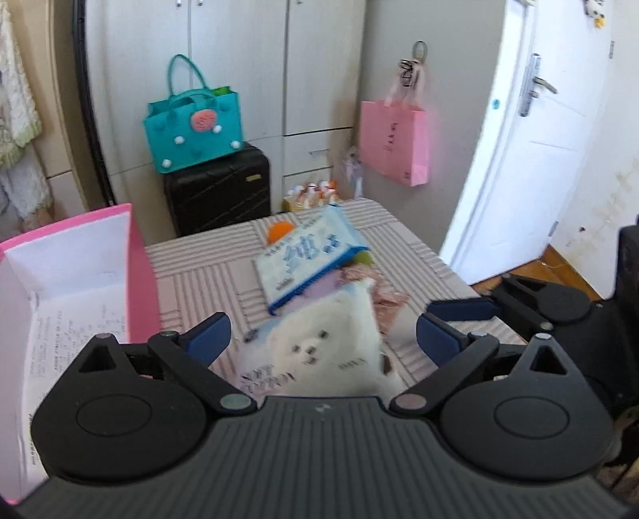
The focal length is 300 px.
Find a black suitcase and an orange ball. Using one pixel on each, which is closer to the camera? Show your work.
Black suitcase: at (223, 191), depth: about 89.3 cm
Orange ball: at (278, 229), depth: about 37.9 cm
Comparison: 37.9 < 89.3
Closer: orange ball
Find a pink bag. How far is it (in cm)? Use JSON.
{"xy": [393, 128], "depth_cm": 94.9}
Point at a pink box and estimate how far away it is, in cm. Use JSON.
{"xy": [78, 278], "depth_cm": 27.6}
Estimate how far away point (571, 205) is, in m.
1.181
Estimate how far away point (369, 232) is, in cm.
44.5
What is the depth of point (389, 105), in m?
0.951
